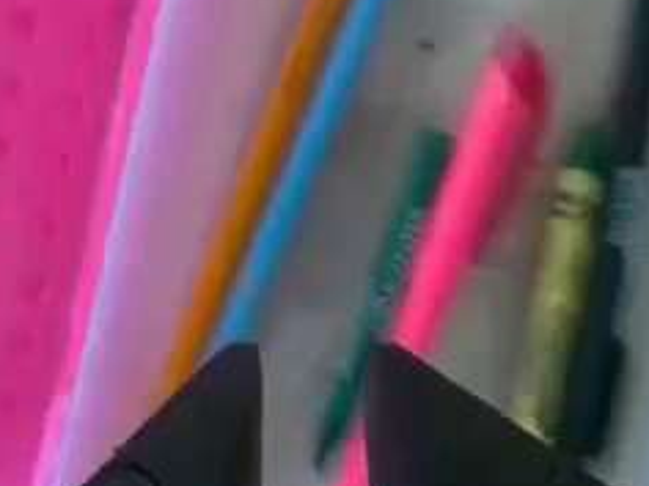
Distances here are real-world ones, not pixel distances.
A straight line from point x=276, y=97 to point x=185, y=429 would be 150 mm long.
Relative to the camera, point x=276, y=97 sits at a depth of 221 mm.
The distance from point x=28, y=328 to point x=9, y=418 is 26 mm.
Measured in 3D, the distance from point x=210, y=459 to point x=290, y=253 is 154 mm.
